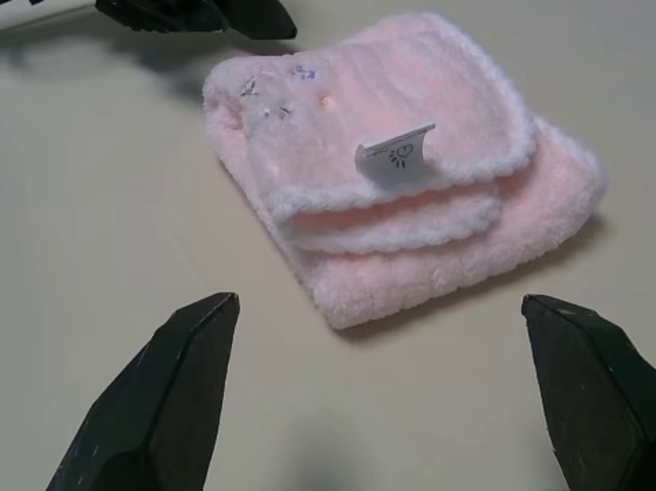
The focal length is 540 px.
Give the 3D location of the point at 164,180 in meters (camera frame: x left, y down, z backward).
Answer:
(0.077, -0.030, -0.252)

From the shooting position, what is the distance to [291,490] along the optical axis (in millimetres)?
154

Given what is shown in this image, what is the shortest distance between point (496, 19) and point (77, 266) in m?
0.326

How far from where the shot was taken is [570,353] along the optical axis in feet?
0.328

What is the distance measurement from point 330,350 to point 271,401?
0.028 m

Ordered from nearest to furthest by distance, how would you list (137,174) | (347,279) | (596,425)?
(596,425), (347,279), (137,174)

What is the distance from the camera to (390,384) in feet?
0.590

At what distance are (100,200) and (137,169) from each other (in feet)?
0.085

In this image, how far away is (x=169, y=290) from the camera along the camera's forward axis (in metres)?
0.205

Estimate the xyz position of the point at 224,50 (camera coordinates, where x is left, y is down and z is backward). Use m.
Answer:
(0.066, -0.123, -0.344)

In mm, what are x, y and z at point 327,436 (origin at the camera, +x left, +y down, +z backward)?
(0, 60, -166)

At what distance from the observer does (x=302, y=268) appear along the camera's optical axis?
0.198 meters

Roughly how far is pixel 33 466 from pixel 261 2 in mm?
273

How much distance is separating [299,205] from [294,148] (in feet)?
0.098

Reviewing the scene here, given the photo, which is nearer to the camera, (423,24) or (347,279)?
(347,279)

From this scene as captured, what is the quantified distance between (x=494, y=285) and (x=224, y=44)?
0.240 meters

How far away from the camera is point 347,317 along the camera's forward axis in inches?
7.44

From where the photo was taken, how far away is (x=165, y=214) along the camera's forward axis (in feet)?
0.771

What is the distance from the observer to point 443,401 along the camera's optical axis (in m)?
0.176

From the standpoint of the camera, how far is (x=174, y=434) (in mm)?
83

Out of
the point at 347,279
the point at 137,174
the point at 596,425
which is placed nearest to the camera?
the point at 596,425
